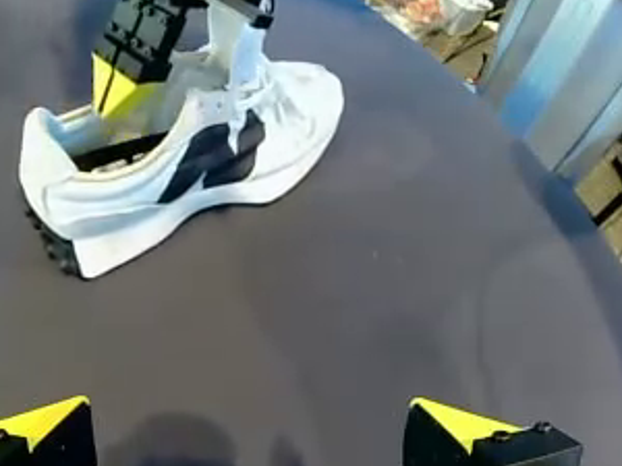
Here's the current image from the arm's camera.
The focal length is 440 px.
> What's the as-the-crow-flies distance from the surface at column 403, row 38 to the surface at column 484, row 375? (Unit: cm)
roughly 46.3 centimeters
> Check whether the distance from the camera to the surface at column 591, row 243 is below 80 centimeters. Answer yes or no.
yes
> quick check: the surface at column 403, row 38 or the surface at column 620, row 233 closer to cam?
the surface at column 403, row 38
> What is the distance between the camera and the surface at column 320, row 448? (Unit: cm)
roughly 26.6 centimeters
> Compute the depth of the surface at column 498, row 388 in camera coordinates. (Unit: cm)
roughly 31.8 centimeters
> How far does the surface at column 484, row 375 lie from the point of view of this shot? (Unit: cm)
roughly 32.1 centimeters
